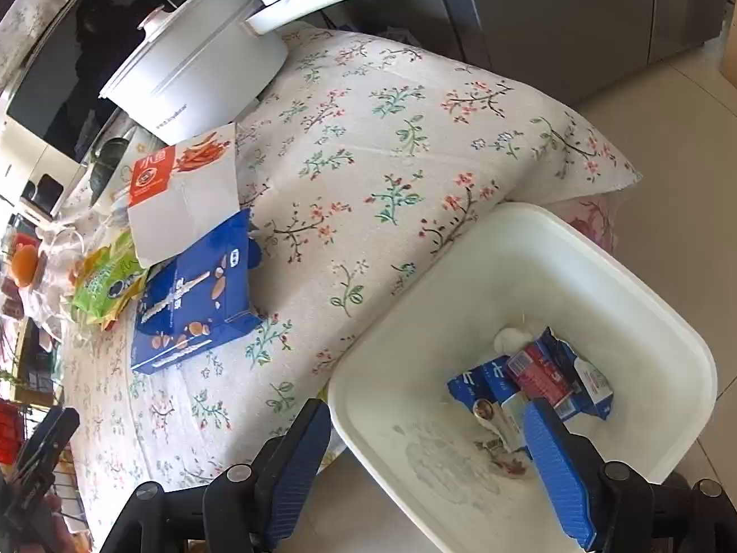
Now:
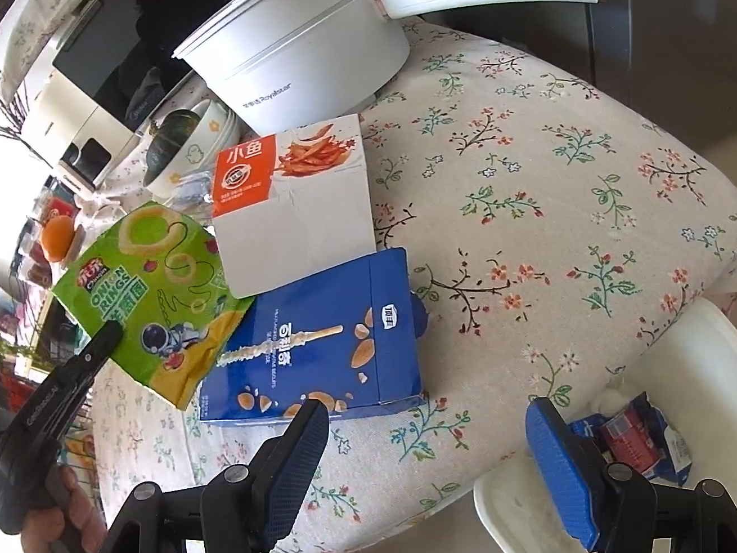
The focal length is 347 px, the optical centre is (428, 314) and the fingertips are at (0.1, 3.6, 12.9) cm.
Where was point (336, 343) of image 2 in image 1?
[205, 284]
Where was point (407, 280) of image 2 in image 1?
[249, 230]
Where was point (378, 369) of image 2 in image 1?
[226, 296]
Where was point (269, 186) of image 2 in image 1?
[168, 181]
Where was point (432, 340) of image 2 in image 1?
[269, 273]
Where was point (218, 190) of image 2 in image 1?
[133, 188]
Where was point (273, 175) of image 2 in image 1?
[171, 173]
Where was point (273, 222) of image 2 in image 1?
[170, 206]
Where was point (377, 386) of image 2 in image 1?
[225, 308]
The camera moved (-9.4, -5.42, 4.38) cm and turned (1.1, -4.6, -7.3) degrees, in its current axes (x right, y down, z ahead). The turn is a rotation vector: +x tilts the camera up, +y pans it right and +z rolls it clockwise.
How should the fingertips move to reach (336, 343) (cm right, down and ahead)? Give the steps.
Match in image 1: (205, 284)
Lens distortion: too large to triangulate
Estimated depth ~ 19.2 cm
Right of the camera = (x - centre x) * depth / focal length = (336 - 428) * 19.2 / 347 = -5.1 cm
Down from the camera = (y - centre y) * depth / focal length = (343 - 314) * 19.2 / 347 = 1.6 cm
Offset = (right, down, depth) - fingertips = (-5.1, 1.6, 19.2) - (0.1, 3.6, 12.9) = (-5.2, -2.0, 6.3) cm
Would closing now pinch that exact spot? no
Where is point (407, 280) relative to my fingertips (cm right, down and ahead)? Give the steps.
Match in image 1: (249, 230)
Lens distortion: too large to triangulate
Estimated depth ~ 19.0 cm
Right of the camera = (x - centre x) * depth / focal length = (407 - 428) * 19.0 / 347 = -1.1 cm
Down from the camera = (y - centre y) * depth / focal length = (280 - 314) * 19.0 / 347 = -1.9 cm
Offset = (right, down, depth) - fingertips = (-1.1, -1.9, 19.0) - (0.1, 3.6, 12.9) = (-1.2, -5.5, 6.1) cm
Would closing now pinch that exact spot? no
